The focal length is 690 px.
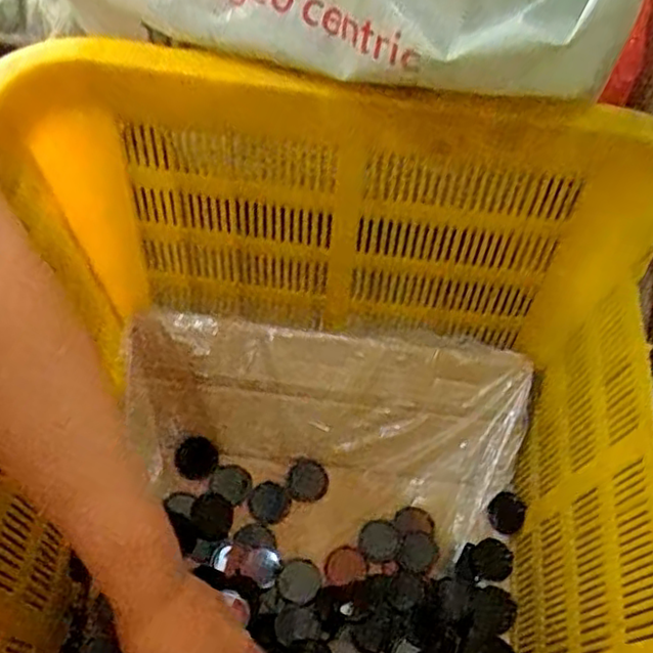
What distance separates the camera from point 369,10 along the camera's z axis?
0.409 meters

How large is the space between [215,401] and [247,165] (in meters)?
0.188

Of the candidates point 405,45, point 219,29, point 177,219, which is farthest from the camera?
point 177,219

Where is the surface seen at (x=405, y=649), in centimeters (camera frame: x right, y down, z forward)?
(5.9, 24.1, 49.0)

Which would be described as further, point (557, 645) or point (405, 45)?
point (557, 645)

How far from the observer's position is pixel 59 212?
1.613 ft

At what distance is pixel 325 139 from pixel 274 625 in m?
0.342

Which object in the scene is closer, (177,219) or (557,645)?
(557,645)

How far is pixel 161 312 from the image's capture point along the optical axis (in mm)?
559

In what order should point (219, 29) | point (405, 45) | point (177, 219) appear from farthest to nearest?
point (177, 219)
point (219, 29)
point (405, 45)

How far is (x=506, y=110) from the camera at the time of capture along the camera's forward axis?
1.399 feet

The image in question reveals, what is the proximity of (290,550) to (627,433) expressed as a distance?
0.880 ft

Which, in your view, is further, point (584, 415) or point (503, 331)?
point (503, 331)

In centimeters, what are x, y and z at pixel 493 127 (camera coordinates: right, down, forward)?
(10.1, -11.8, 43.5)

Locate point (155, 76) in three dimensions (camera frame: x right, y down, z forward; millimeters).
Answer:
(-102, -147, 441)

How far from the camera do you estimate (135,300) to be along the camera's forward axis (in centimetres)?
56.4

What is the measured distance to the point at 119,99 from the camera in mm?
448

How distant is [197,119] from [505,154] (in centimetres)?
19.4

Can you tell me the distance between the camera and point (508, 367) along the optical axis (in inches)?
21.78

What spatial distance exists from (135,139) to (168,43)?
6.3 centimetres

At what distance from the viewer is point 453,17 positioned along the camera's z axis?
0.397 meters

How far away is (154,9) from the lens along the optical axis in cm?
44.8

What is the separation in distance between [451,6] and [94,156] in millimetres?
241
